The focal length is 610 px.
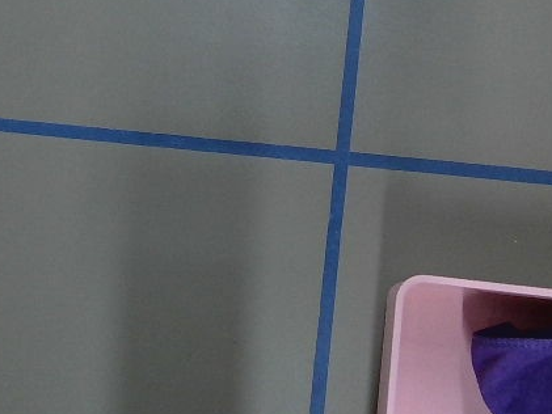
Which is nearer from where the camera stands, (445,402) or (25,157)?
(445,402)

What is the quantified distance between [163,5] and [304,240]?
206 millimetres

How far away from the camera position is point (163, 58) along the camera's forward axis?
451 millimetres

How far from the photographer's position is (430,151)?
0.44 meters

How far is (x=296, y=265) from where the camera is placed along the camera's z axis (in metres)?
0.44

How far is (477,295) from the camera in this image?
425 millimetres

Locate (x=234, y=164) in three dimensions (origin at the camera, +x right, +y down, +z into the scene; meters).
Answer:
(-0.031, -0.031, 0.443)

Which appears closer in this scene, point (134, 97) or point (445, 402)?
point (445, 402)

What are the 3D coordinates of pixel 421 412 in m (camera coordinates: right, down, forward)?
(0.100, 0.142, 0.423)

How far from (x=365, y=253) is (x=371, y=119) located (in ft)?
0.32

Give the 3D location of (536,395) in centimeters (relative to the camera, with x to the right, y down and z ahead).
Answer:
(16.2, 11.7, 37.9)

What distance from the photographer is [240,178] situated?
0.44 metres

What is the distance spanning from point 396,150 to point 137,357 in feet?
0.78

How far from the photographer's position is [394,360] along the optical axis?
1.080 ft

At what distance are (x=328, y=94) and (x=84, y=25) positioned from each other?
0.19 metres

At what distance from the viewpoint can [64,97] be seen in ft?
1.48

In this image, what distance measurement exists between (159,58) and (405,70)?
0.600ft

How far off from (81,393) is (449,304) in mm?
268

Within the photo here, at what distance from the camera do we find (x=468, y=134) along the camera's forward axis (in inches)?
17.16

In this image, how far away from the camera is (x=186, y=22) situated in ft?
1.48
